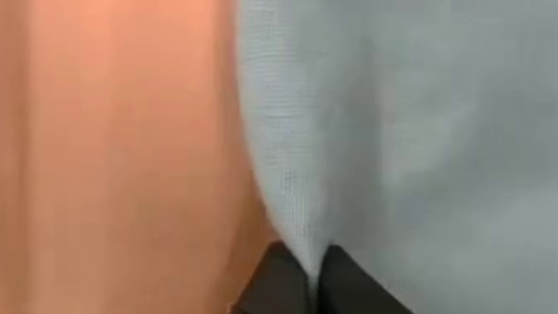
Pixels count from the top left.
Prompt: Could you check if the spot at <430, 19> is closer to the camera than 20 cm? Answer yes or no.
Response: Yes

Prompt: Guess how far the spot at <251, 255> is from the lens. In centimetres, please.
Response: I'd say 11.2 cm.

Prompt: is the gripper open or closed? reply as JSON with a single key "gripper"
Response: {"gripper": "closed"}

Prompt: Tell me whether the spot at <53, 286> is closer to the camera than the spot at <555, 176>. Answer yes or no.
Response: Yes

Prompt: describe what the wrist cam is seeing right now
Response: A pale grey woven cloth fills the right side of the view, with a blurry orange-brown surface on the left. Two dark gripper fingertips at the bottom edge meet at the fabric, and its edge bunches to a point between them.

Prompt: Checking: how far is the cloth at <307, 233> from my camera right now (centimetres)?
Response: Maybe 10.6 cm.

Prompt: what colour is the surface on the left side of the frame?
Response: orange-brown

